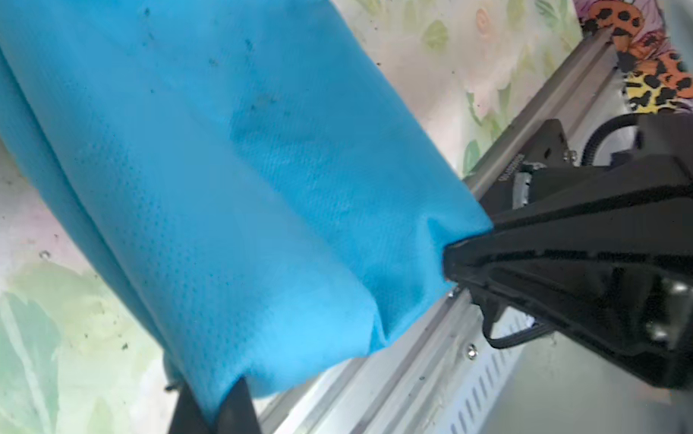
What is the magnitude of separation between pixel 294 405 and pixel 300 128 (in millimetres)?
147

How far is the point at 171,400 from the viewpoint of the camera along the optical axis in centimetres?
22.9

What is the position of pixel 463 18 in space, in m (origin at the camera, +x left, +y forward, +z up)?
(-0.089, 0.422, 0.148)

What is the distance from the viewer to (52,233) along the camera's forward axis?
0.599 feet

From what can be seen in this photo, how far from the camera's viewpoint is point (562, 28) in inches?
22.39

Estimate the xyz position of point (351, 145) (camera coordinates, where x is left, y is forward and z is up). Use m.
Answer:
(-0.001, 0.213, 0.028)

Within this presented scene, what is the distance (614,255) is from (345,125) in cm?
9.8

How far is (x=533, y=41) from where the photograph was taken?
51.5 centimetres

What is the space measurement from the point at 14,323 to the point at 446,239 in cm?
16.5

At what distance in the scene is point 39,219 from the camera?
0.178m

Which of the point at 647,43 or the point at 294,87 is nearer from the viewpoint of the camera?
the point at 294,87

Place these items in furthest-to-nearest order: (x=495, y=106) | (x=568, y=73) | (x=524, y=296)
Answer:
(x=568, y=73), (x=495, y=106), (x=524, y=296)

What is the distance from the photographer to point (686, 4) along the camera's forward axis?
15.7 cm

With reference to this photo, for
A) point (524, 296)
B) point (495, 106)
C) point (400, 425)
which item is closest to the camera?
point (524, 296)

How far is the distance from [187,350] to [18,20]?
0.098 meters

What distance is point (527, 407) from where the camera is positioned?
1.576 feet

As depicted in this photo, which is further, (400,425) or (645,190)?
(400,425)

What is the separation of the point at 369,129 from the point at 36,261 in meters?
0.141

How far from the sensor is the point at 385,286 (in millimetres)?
204

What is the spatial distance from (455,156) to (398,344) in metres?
0.135

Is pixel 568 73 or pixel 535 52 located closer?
pixel 535 52

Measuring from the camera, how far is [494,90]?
17.94 inches

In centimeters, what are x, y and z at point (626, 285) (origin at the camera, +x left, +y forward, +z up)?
(-9.4, 21.9, -1.9)
